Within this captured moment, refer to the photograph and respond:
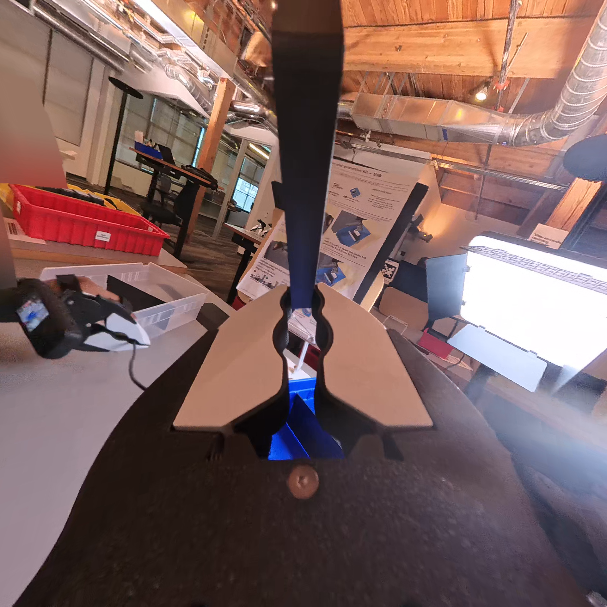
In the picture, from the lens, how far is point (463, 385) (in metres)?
1.486

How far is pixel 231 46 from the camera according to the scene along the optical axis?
382.8 cm

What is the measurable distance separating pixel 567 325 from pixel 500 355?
6.11 inches

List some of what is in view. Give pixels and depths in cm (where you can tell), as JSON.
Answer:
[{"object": "blue bin", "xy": [300, 427], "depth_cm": 49.6}, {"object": "grey table", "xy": [65, 427], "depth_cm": 35.5}, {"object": "black cable", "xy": [131, 370]}, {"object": "black hub", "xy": [307, 157], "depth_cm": 5.6}]

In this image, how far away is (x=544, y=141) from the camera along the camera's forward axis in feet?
7.521

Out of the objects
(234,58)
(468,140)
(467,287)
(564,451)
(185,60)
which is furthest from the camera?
(185,60)

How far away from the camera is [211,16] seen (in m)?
3.430

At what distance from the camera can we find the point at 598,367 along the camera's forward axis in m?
2.692

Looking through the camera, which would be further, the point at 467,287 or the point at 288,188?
the point at 467,287

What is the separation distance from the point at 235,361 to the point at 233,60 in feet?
16.217

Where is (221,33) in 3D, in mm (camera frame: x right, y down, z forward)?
(-1157, -3825, 3606)

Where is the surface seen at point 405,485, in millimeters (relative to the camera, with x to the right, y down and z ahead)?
(20, 35, 49)

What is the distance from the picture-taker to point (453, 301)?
1.898ft

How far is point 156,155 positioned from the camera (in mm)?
3434

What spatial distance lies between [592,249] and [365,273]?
7.588 feet

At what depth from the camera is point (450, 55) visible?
8.123 feet

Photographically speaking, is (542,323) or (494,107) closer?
(542,323)

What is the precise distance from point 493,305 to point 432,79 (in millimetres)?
4148
